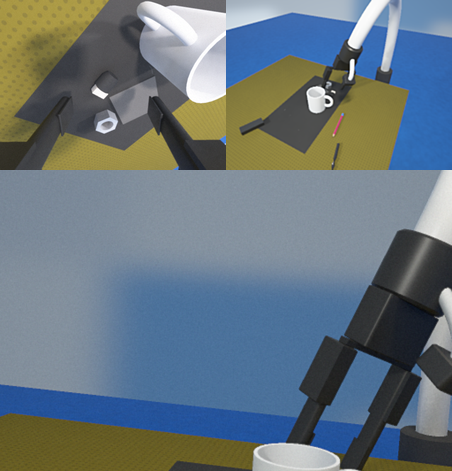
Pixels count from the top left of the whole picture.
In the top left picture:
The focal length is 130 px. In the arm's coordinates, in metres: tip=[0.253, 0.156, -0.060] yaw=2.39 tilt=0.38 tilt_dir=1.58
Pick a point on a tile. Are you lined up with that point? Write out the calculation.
Tile: pixel (134, 99)
Going straight down, the gripper lands at: (105, 90)
Offset right in the image ≈ 0.051 m
Offset up in the image ≈ -0.041 m
Image right, in the arm's axes = (cos(yaw), sin(yaw)) = (cos(2.39), sin(2.39)) = (-0.731, 0.683)
Image up, in the arm's axes = (-sin(yaw), cos(yaw)) = (-0.683, -0.731)
Move = offset right × image right + offset up × image up = 0.051 × (-0.731, 0.683) + (-0.041) × (-0.683, -0.731) = (-0.009, 0.065) m
New position = tip + move = (0.253, 0.156) + (-0.009, 0.065) = (0.244, 0.221) m
Distance to move = √((-0.009)² + 0.065²) = 0.066 m
Lined up (within 0.02 m)? 0.066 ≥ 0.02, so no
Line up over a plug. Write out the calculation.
Plug: pixel (105, 84)
Going straight down, the gripper lands at: (105, 90)
Offset right in the image ≈ 0.000 m
Offset up in the image ≈ 0.008 m
Image right, in the arm's axes = (cos(yaw), sin(yaw)) = (cos(2.39), sin(2.39)) = (-0.731, 0.683)
Image up, in the arm's axes = (-sin(yaw), cos(yaw)) = (-0.683, -0.731)
Move = offset right × image right + offset up × image up = 0.000 × (-0.731, 0.683) + 0.008 × (-0.683, -0.731) = (-0.005, -0.006) m
New position = tip + move = (0.253, 0.156) + (-0.005, -0.006) = (0.248, 0.150) m
Distance to move = √((-0.005)² + (-0.006)²) = 0.008 m
Lined up to begin with (within 0.02 m)? 0.008 < 0.02, so yes
